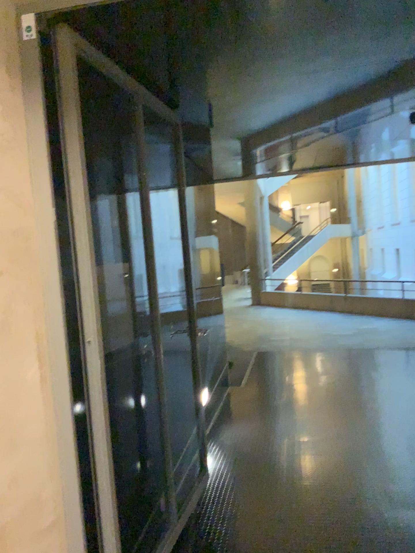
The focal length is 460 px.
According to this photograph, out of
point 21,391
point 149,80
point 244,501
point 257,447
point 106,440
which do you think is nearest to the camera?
point 21,391

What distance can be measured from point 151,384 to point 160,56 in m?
1.79

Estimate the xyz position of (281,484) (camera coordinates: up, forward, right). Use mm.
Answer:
(-1502, 3230, 524)

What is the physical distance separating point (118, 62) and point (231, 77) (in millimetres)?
701

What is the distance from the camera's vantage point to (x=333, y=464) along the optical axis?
3.36m

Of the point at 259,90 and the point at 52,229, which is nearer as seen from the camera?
the point at 52,229

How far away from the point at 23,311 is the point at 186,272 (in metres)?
1.58

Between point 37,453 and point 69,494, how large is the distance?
23 centimetres

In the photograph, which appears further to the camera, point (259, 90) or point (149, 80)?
point (259, 90)

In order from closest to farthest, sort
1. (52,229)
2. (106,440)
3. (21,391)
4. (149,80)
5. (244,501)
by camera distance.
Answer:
(21,391) < (52,229) < (106,440) < (149,80) < (244,501)

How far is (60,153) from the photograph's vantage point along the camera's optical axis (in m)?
1.77

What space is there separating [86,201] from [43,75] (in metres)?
0.49

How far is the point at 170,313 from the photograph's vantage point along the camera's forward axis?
124 inches

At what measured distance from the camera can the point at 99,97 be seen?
2.18 meters

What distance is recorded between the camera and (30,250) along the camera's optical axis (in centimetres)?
166

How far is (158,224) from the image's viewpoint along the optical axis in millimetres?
3018

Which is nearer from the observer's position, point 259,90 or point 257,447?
point 259,90

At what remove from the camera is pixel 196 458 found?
3.43m

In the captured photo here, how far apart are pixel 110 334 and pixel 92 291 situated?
59cm

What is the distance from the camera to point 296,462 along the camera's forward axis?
3508 millimetres

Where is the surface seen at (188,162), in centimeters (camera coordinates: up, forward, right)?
(74, 313, -13)

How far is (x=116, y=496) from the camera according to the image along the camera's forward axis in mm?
2492

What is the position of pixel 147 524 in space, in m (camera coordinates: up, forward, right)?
(-1.42, 2.55, -0.33)
